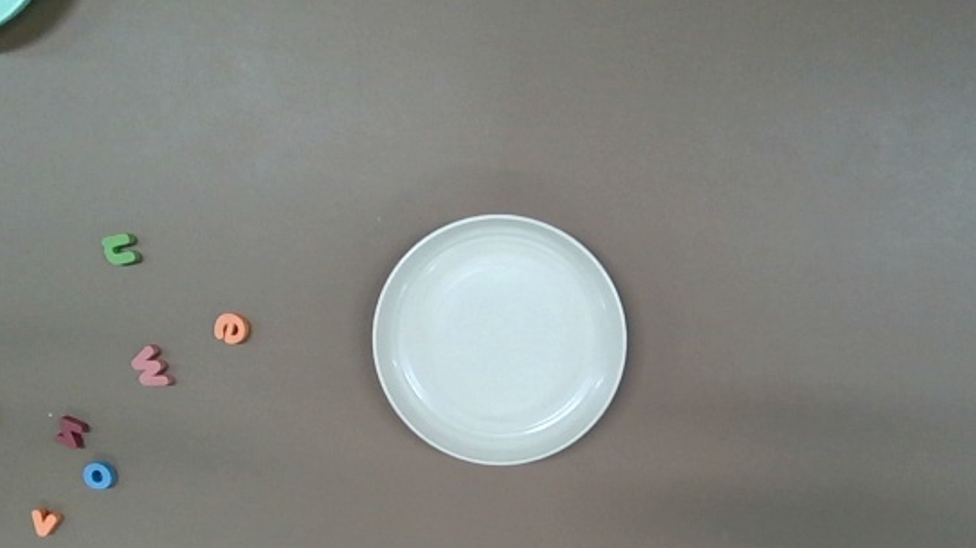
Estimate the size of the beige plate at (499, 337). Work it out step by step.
Physical size ≈ 20.1 cm
Opposite edges: (371, 340), (627, 340)
Size in pixels = 627 - 371 = 256 px
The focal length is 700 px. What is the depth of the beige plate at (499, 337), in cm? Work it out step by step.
Depth = focal length * physical size / size in pixels = 700 * 20.1 / 256 = 55.0 cm
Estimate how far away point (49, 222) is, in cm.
57.0
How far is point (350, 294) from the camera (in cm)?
56.8
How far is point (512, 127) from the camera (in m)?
0.532
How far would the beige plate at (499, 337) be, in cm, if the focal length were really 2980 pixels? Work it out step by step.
Depth = focal length * physical size / size in pixels = 2980 * 20.1 / 256 = 234.0 cm
